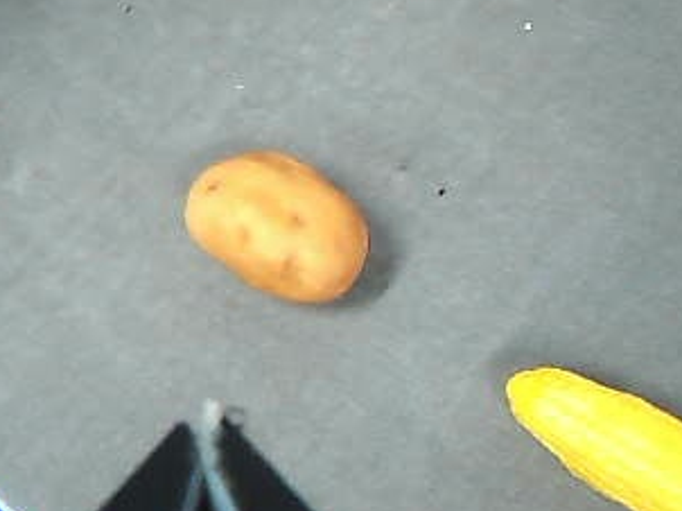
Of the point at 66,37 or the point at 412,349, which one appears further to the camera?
the point at 66,37

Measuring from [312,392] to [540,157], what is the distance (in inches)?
6.77

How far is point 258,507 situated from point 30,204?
45.0 centimetres

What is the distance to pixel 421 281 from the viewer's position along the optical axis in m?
0.505

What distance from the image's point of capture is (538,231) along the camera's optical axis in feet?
1.698

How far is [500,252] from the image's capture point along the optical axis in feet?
1.683

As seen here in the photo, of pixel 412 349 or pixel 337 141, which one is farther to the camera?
pixel 337 141

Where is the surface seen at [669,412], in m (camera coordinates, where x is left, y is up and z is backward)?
(-0.144, -0.070, -0.476)

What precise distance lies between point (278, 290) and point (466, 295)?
9.3 centimetres

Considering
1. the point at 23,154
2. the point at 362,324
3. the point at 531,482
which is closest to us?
the point at 531,482

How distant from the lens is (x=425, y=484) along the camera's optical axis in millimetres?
460

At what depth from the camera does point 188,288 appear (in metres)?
0.502

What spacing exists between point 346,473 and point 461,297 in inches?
4.07

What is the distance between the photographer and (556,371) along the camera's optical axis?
45.4cm

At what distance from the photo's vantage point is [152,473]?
11.1 centimetres

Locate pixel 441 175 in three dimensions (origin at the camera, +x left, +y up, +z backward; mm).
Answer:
(-51, 41, -533)

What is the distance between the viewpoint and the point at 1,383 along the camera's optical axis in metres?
0.478

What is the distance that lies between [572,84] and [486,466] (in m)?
0.214

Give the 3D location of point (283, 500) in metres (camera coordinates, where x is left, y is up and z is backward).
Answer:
(0.006, -0.025, -0.105)

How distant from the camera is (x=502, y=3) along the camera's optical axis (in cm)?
58.3

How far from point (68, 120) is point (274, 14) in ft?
0.435

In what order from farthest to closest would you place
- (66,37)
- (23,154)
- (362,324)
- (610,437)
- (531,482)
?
(66,37)
(23,154)
(362,324)
(531,482)
(610,437)

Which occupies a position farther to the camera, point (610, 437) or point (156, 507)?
point (610, 437)
